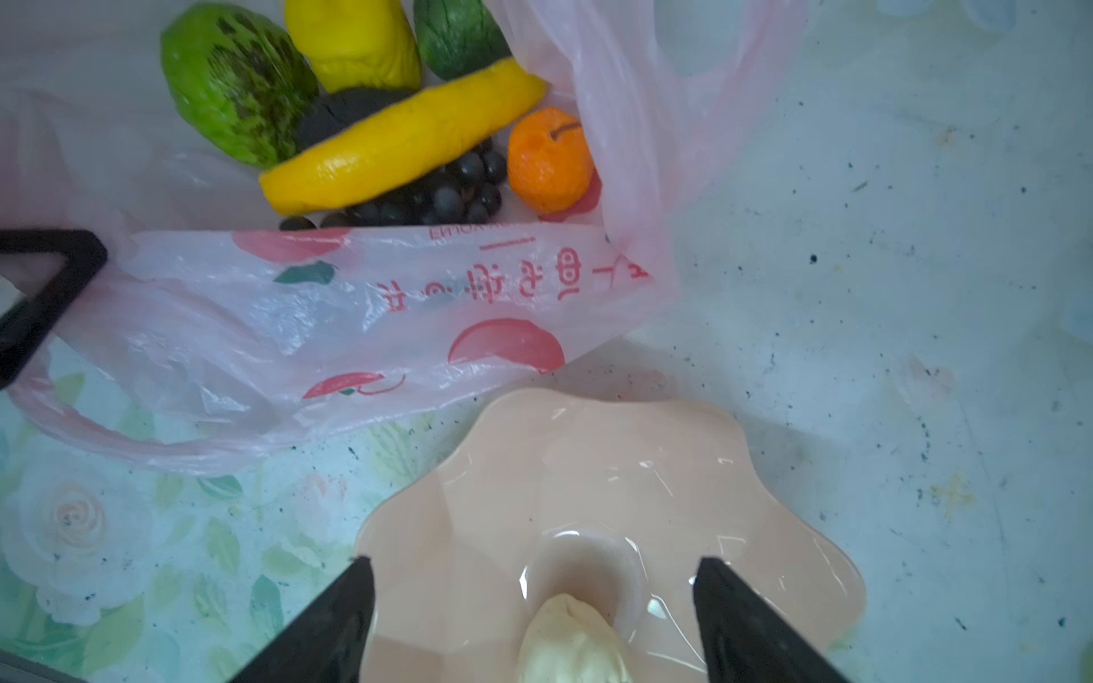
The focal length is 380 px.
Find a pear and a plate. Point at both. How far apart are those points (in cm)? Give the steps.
Pear: pixel (567, 644), depth ~ 19.1 cm
Plate: pixel (739, 502), depth ~ 20.1 cm
Difference in the image plane ~ 11.1 cm
Depth difference = 20.1 - 19.1 = 1.0 cm
Distance = sqrt(difference in the image plane**2 + depth difference**2) = sqrt(11.1**2 + 1.0**2) = 11.1 cm
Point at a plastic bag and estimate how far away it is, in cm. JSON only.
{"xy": [355, 330], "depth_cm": 19.0}
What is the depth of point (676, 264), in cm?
25.0
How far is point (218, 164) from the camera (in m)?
0.27
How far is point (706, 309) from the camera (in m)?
0.25
